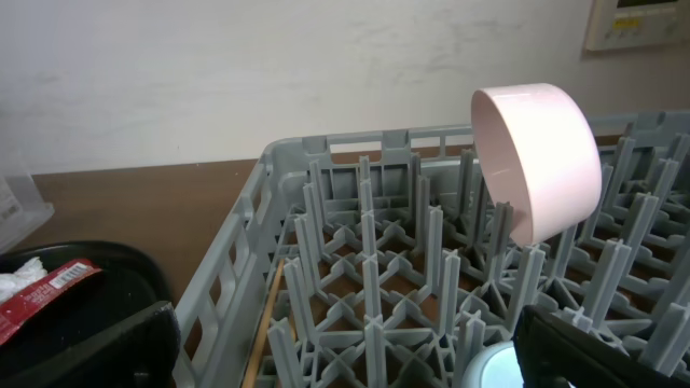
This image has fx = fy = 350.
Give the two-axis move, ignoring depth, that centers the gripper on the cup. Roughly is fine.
115 mm to the right, 7 mm up
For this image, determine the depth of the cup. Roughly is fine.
206 mm
